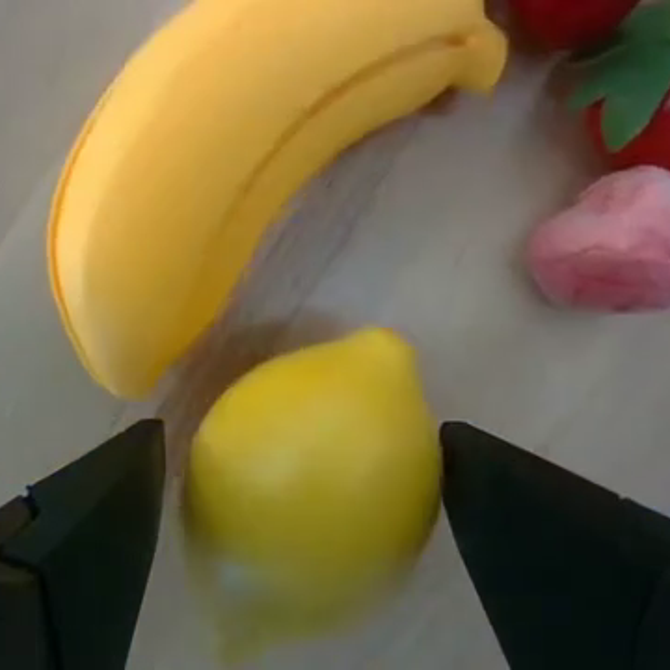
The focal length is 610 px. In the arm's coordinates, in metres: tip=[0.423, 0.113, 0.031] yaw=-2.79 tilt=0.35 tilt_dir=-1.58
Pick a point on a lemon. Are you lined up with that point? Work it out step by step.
Lemon: pixel (317, 477)
Going straight down, the gripper lands at: (304, 445)
Error right in the image ≈ -0.002 m
Error up in the image ≈ -0.002 m
Image right, in the arm's axes = (cos(yaw), sin(yaw)) = (cos(-2.79), sin(-2.79)) = (-0.939, -0.344)
Image up, in the arm's axes = (-sin(yaw), cos(yaw)) = (0.344, -0.939)
Move = error right × image right + error up × image up = -0.002 × (-0.939, -0.344) + (-0.002) × (0.344, -0.939) = (0.001, 0.003) m
Goal = tip + move = (0.423, 0.113) + (0.001, 0.003) = (0.424, 0.116) m
Distance to move = √(0.001² + 0.003²) = 0.003 m
Lined up (within 0.02 m)? 0.003 < 0.02, so yes
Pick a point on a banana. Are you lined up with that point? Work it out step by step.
Banana: pixel (229, 157)
Going straight down, the gripper lands at: (304, 445)
Error right in the image ≈ -0.016 m
Error up in the image ≈ 0.047 m
Image right, in the arm's axes = (cos(yaw), sin(yaw)) = (cos(-2.79), sin(-2.79)) = (-0.939, -0.344)
Image up, in the arm's axes = (-sin(yaw), cos(yaw)) = (0.344, -0.939)
Move = error right × image right + error up × image up = -0.016 × (-0.939, -0.344) + 0.047 × (0.344, -0.939) = (0.031, -0.039) m
Goal = tip + move = (0.423, 0.113) + (0.031, -0.039) = (0.454, 0.074) m
Distance to move = √(0.031² + (-0.039)²) = 0.050 m
Lined up (within 0.02 m)? 0.050 ≥ 0.02, so no
